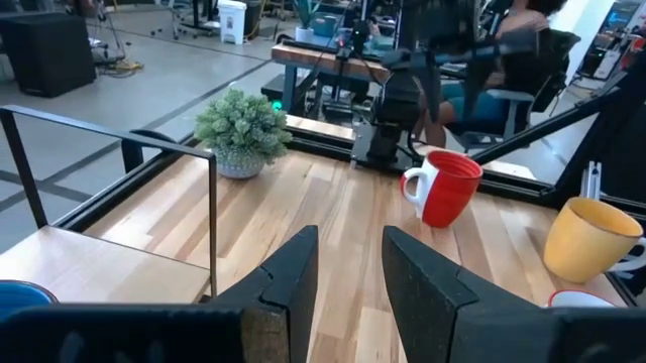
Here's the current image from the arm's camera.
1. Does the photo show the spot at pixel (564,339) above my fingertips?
no
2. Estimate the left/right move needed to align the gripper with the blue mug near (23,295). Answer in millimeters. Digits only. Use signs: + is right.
-172
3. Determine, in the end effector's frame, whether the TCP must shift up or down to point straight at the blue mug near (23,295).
down
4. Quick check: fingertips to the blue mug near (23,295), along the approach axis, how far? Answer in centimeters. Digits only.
4.6
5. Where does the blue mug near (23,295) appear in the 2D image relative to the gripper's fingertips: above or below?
below
